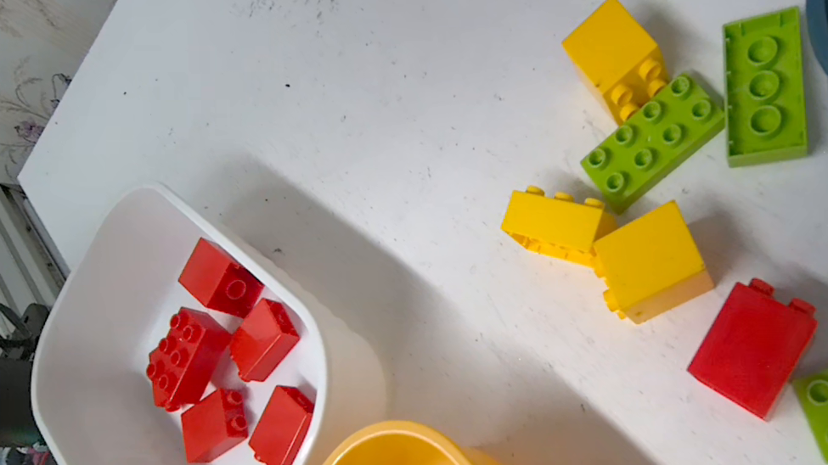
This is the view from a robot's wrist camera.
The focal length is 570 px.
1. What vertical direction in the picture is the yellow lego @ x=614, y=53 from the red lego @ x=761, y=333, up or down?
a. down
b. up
b.
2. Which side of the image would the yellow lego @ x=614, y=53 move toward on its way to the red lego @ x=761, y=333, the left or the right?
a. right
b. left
a.
